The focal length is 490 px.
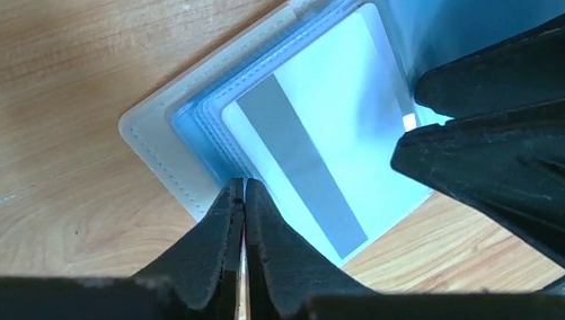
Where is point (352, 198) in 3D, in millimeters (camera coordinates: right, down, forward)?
(25, 14, 183)

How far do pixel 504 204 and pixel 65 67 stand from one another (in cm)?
12.5

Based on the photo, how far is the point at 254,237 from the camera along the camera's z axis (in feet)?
0.32

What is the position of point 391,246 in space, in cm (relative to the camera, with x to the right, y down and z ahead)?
(4.8, 3.8, 22.1)

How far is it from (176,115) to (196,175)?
2.2 cm

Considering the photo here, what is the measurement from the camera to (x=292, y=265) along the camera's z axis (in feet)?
0.28

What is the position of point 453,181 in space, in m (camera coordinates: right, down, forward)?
(0.049, 0.006, 0.145)

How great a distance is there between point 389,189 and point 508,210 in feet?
0.17

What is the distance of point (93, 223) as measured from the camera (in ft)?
0.47

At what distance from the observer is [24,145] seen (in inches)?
4.76

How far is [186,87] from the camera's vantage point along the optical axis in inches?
5.26

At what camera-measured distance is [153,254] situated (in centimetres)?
16.0

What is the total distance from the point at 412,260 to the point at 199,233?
6.24 inches

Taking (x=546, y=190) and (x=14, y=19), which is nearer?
(x=14, y=19)

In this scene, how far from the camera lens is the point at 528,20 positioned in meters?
0.18

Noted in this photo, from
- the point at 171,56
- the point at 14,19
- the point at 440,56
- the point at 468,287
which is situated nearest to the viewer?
the point at 14,19

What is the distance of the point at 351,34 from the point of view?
5.84 inches

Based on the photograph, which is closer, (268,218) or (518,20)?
(268,218)

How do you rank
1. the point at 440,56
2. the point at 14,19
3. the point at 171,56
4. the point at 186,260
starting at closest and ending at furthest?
the point at 186,260 → the point at 14,19 → the point at 171,56 → the point at 440,56

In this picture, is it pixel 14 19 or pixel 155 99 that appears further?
pixel 155 99

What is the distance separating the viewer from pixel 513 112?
0.13 meters

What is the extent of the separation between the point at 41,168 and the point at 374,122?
0.351 feet

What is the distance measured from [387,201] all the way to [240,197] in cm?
8.3
